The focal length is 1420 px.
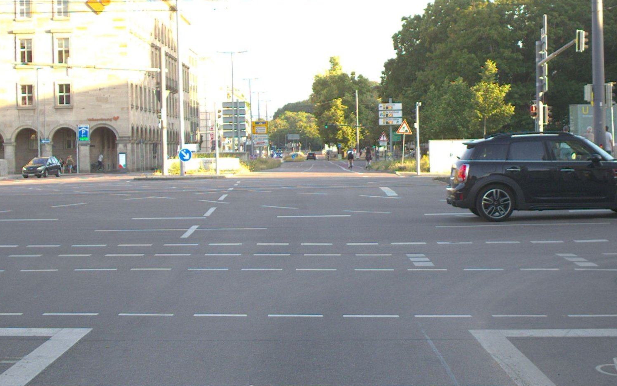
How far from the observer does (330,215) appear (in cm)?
2851

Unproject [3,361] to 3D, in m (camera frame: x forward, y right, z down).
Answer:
(10.58, -2.27, 1.24)

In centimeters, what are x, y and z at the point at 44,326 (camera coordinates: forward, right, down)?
(1250, -232, 116)

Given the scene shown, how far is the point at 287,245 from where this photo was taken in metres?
21.6

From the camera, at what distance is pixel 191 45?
2547 inches

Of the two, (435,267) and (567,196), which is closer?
(435,267)

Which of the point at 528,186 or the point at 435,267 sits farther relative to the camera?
the point at 528,186

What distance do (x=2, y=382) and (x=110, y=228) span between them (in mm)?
15628

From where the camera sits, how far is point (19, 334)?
1202 cm

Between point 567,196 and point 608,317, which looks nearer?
point 608,317

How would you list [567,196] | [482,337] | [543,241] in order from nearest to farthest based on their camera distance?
[482,337] < [543,241] < [567,196]

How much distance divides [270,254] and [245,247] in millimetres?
1245

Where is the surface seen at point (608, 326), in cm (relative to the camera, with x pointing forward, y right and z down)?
(1266, 267, 118)

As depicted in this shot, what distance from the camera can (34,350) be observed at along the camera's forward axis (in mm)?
11093

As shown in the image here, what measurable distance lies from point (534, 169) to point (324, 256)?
7358 mm

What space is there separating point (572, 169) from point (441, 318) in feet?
42.6

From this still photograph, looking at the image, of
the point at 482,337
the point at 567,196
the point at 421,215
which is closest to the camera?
the point at 482,337

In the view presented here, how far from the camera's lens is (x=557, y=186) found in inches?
1018

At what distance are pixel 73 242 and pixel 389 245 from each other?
5.01 m

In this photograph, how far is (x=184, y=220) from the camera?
90.9 feet

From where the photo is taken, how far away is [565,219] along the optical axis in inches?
1025

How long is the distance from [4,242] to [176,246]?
3025 millimetres

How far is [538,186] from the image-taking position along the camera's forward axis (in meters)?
25.9
